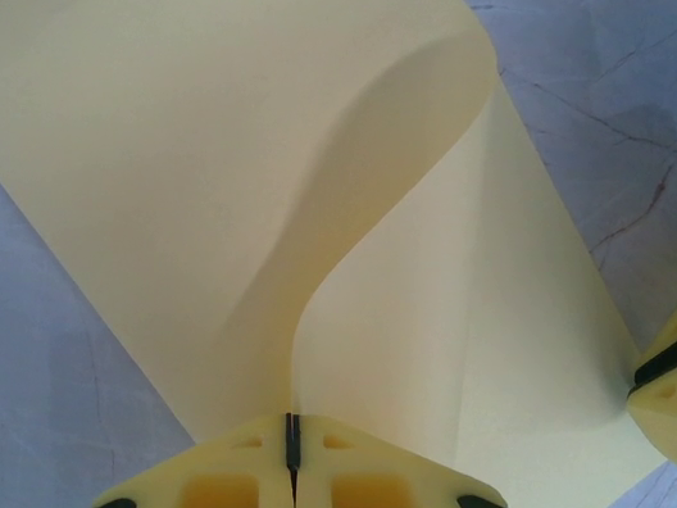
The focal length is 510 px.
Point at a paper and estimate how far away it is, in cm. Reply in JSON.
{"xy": [244, 135], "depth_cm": 9.7}
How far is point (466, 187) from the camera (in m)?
0.108
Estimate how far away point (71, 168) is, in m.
0.091
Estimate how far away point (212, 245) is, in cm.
9.8
